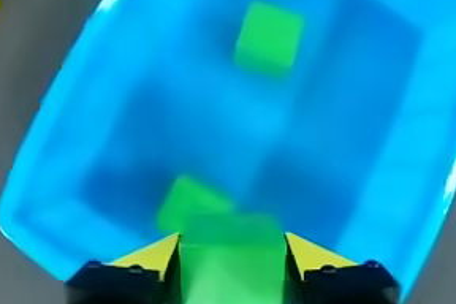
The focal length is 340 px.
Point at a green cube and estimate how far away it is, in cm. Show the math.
Location: (271, 29)
Edge pixels: (242, 31), (297, 49)
Size in pixels = sqrt((297 - 242)^2 + (49 - 31)^2) = 58 px
Physical size ≈ 2.9 cm
Depth = focal length * physical size / size in pixels = 340 * 2.9 / 58 = 17.0 cm
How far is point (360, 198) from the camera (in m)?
0.187
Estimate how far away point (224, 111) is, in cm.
18.9
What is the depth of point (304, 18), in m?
0.199
